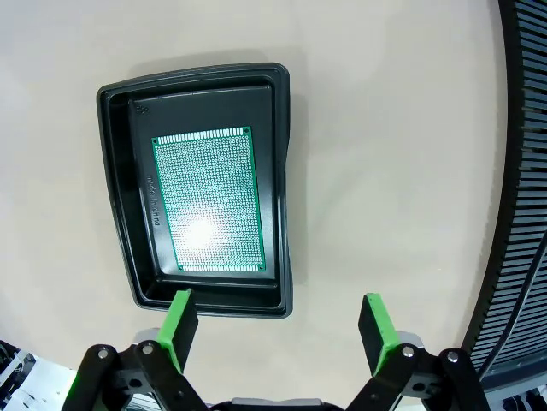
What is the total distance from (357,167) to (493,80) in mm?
138

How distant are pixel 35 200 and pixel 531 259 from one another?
0.501 m

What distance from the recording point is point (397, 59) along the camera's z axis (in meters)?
0.188

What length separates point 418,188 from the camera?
8.69 inches

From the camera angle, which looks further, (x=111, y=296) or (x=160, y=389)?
(x=111, y=296)

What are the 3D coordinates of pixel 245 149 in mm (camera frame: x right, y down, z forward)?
(-20, -47, 222)

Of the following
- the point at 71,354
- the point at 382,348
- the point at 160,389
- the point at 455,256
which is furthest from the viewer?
the point at 71,354

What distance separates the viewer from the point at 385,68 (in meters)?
0.192

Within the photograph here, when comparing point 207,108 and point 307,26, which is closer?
point 307,26

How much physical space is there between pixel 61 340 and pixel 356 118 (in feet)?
1.526

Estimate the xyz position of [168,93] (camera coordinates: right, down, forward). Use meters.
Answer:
(-0.078, -0.090, 0.209)

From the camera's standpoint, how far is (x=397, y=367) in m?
0.081

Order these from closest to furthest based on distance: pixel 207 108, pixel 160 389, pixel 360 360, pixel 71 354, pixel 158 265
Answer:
pixel 160 389 < pixel 207 108 < pixel 158 265 < pixel 360 360 < pixel 71 354

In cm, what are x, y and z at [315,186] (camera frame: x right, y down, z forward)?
(3.2, -2.0, 22.9)

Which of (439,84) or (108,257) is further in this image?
(108,257)

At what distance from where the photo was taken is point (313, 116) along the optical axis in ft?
0.690

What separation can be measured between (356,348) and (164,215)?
8.92 inches

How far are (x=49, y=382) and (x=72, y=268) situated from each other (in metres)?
0.495

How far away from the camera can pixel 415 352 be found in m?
0.088

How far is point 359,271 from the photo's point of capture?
0.824 ft

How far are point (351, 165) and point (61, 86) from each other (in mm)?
263

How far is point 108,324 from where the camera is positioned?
31.0 centimetres

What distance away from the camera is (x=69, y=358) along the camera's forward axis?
35.7 cm
